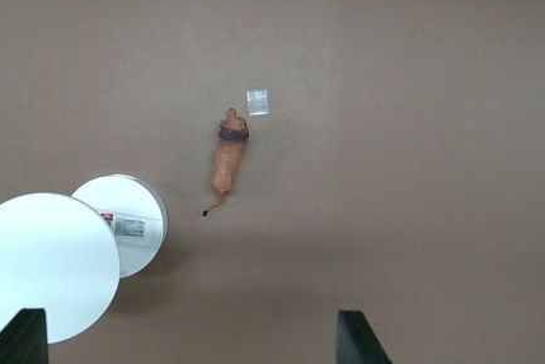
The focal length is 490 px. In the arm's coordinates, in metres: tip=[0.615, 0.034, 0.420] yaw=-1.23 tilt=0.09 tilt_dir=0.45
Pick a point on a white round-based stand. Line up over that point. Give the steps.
White round-based stand: at (41, 251)
Going straight down, the gripper lands at: (220, 189)
Error right in the image: about -0.134 m
Error up in the image: about -0.024 m
Image right, in the arm's axes = (cos(yaw), sin(yaw)) = (cos(-1.23), sin(-1.23)) = (0.334, -0.942)
Image up, in the arm's axes = (-sin(yaw), cos(yaw)) = (0.942, 0.334)
Move = error right * image right + error up * image up = -0.134 * (0.334, -0.942) + (-0.024) * (0.942, 0.334) = (-0.067, 0.118) m
New position = tip + move = (0.615, 0.034) + (-0.067, 0.118) = (0.548, 0.152) m
Length of the move = sqrt((-0.067)^2 + 0.118^2) = 0.136 m
Lined up to begin with (within 0.02 m)? 0.136 >= 0.02, so no
